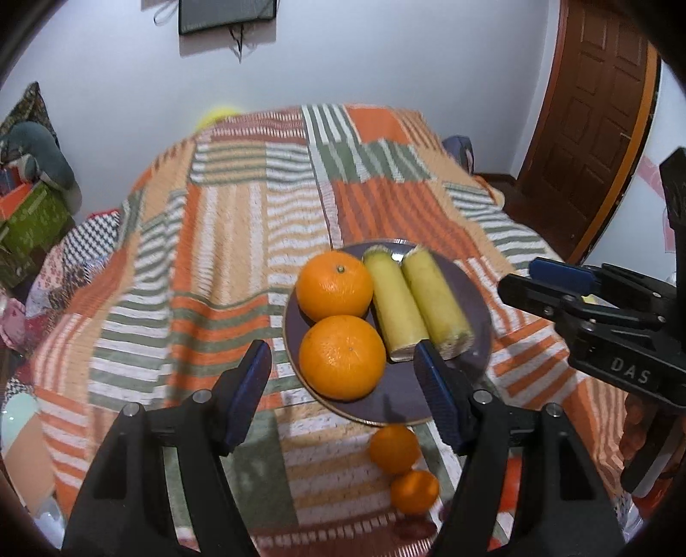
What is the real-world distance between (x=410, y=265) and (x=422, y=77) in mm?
1368

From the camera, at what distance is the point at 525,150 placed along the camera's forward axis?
5.152ft

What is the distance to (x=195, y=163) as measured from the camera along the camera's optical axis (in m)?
0.335

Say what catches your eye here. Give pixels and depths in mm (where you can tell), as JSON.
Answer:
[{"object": "striped patchwork bedspread", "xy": [240, 239], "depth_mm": 308}, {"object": "purple plate", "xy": [481, 323], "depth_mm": 224}, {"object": "wooden door", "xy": [600, 107]}]

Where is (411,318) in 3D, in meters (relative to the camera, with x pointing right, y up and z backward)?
(0.055, -0.034, -0.211)

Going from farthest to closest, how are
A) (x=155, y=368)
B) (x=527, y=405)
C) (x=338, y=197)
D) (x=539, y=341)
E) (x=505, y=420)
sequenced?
(x=338, y=197) > (x=539, y=341) > (x=155, y=368) > (x=527, y=405) > (x=505, y=420)

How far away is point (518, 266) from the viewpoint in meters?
0.295

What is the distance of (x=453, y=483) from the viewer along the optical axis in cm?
13.8

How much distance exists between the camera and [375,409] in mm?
181

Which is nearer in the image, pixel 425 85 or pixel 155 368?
pixel 155 368

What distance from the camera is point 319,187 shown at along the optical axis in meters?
0.369

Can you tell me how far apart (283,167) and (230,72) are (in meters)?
0.888

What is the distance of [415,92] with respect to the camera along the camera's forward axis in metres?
1.121

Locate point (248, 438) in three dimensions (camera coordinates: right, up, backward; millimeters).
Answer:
(-74, -126, -167)

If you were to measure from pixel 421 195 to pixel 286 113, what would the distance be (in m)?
0.332

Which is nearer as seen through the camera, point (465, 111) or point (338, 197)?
point (338, 197)

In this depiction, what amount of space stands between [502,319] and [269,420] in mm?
241

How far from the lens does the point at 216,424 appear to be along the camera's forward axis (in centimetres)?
6.1
